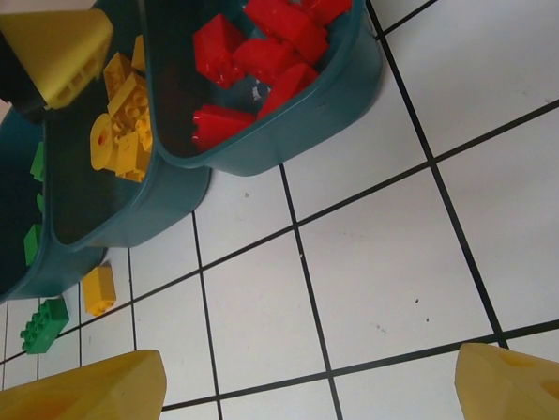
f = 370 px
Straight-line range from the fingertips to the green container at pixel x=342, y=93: sixteen centimetres.
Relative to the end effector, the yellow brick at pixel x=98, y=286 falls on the left.
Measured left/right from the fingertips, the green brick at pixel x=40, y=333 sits twenty-nine centimetres to the left.
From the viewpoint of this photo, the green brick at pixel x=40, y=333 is forty-one centimetres away.
